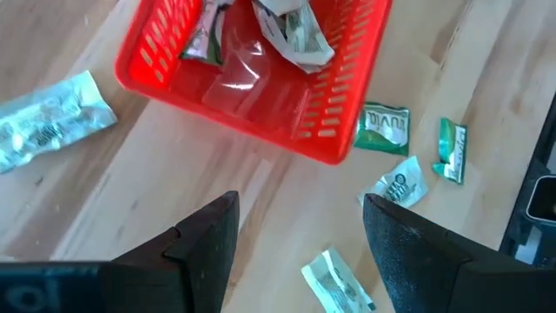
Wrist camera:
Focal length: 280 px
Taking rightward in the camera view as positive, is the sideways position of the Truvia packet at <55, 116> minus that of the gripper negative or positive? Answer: Negative.
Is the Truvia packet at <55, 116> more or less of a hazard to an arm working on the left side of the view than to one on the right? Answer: More.
